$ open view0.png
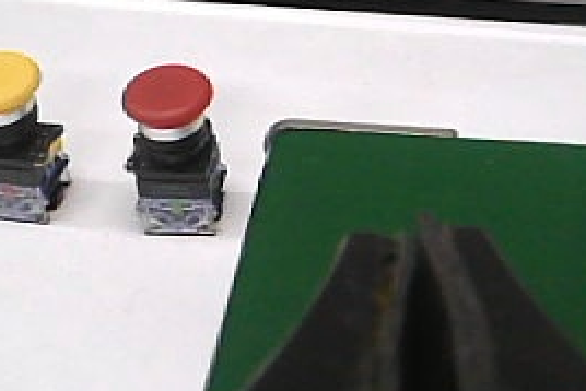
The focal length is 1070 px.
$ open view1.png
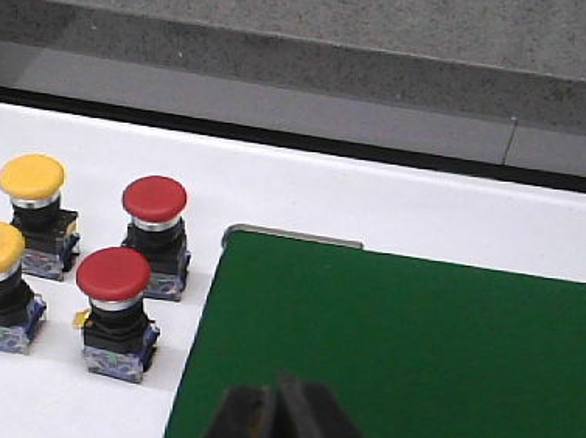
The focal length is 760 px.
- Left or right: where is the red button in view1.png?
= left
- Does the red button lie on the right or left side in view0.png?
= left
